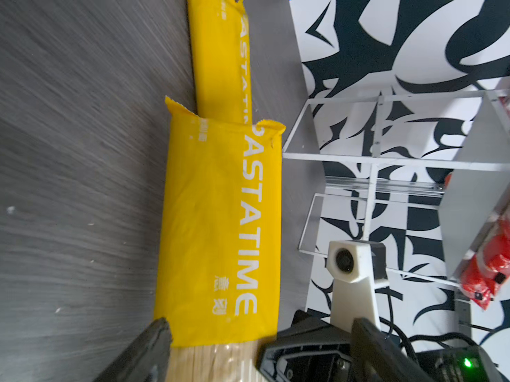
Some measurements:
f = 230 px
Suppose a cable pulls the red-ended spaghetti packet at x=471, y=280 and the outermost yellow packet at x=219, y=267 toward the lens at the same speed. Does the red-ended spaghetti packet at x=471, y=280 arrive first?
no
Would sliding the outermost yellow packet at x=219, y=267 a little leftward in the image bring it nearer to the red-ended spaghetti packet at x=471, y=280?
no
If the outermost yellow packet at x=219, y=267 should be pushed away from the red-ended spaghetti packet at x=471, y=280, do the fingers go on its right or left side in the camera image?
right
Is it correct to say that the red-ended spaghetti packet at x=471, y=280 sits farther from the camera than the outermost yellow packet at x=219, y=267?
yes
